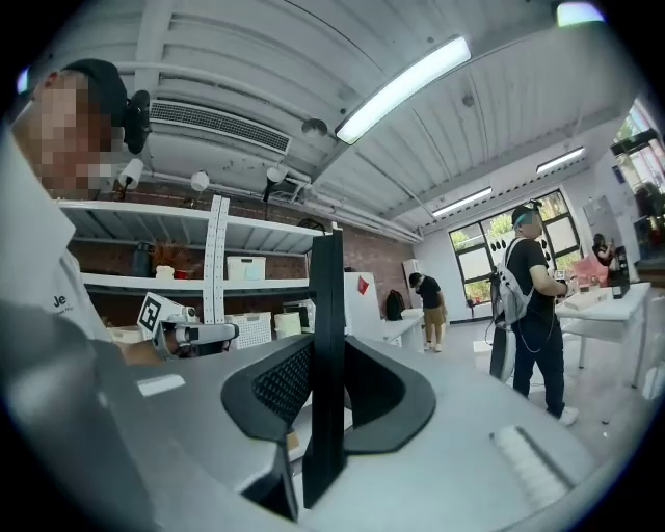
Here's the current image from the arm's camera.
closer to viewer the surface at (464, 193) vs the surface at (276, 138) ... The surface at (276, 138).
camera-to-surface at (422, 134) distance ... 1.41 m.
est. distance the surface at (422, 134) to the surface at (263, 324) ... 2.48 m.
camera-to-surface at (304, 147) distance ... 1.52 m.
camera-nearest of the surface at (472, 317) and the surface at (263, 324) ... The surface at (263, 324).
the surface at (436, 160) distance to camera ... 1.82 m.
